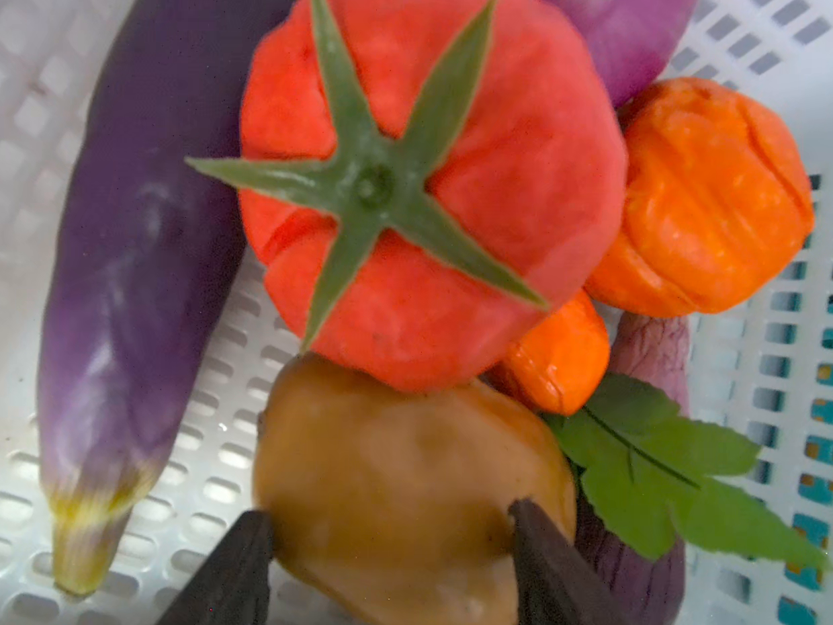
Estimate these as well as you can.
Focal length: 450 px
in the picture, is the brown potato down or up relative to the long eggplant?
down

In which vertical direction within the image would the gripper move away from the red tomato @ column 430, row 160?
down

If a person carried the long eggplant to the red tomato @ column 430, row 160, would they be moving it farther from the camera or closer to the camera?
closer

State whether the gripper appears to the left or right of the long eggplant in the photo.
right

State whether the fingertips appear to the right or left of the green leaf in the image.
left

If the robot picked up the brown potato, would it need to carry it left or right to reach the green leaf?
right

